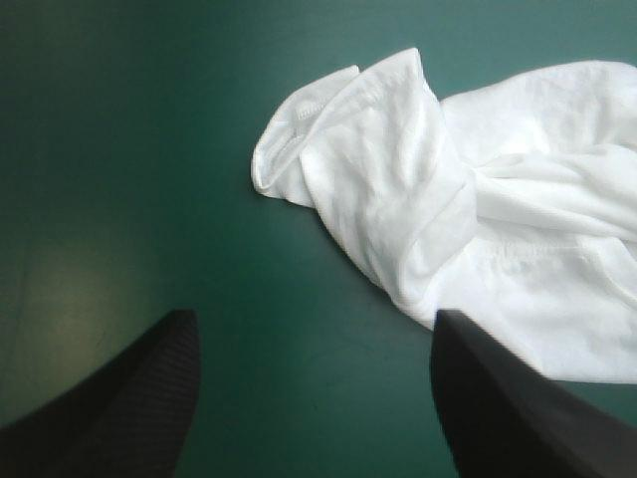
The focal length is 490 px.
<question>lateral delta fingertips to the white T-shirt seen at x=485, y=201</question>
<answer>right by 10.8 centimeters</answer>
<question>After a 10 centimeters push forward along its pointing axis, is the end effector still shy of the white T-shirt? Answer yes or no.</question>
<answer>yes</answer>
